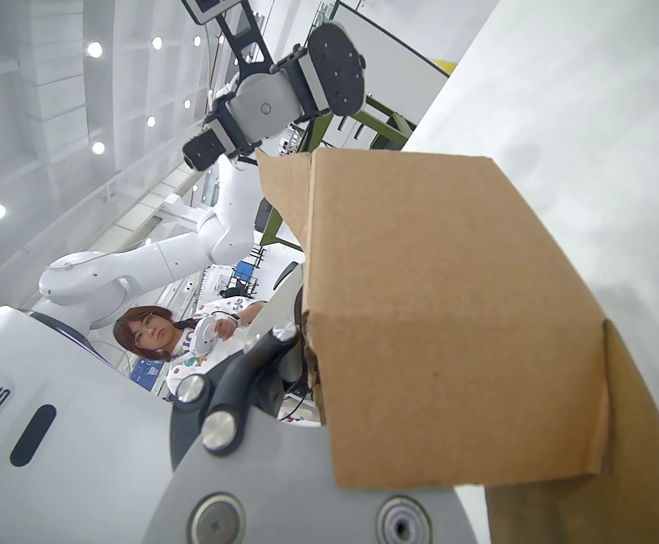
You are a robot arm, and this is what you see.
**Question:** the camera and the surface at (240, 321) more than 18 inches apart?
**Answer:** Yes.

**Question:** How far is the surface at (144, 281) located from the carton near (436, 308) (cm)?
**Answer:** Straight line: 56.2 centimetres.

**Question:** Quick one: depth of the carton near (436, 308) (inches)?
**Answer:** 2.3 inches.

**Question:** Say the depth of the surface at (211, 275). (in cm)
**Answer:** The surface at (211, 275) sits about 576.6 centimetres away.

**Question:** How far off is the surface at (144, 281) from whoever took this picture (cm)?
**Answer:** Maybe 47.5 centimetres.

